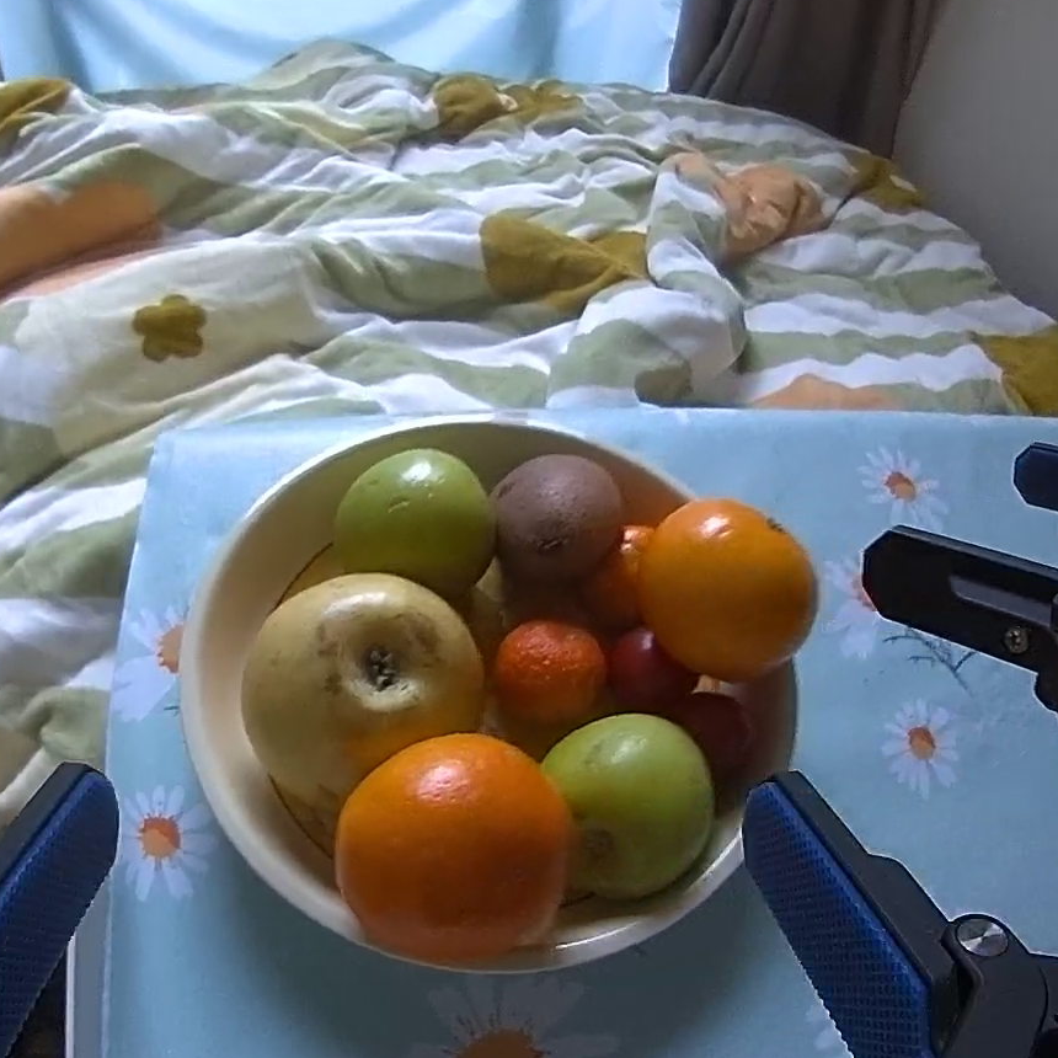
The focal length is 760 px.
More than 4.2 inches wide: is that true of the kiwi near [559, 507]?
No.
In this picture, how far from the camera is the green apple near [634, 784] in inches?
About 7.4 inches.
